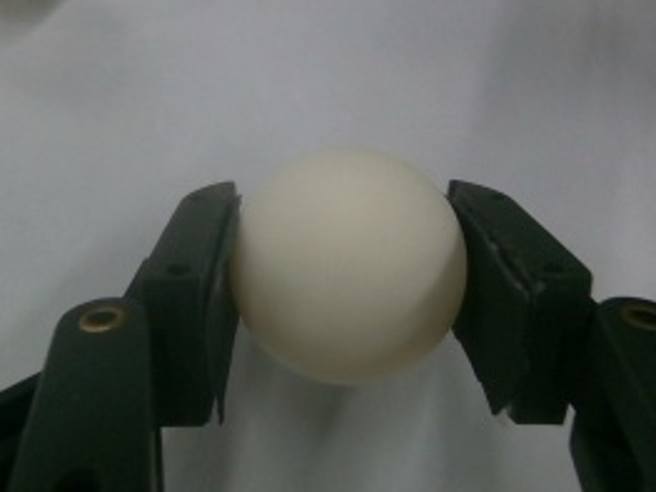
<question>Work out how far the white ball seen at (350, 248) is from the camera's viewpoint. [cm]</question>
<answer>7.0</answer>
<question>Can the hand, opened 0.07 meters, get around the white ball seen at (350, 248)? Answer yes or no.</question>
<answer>Yes</answer>
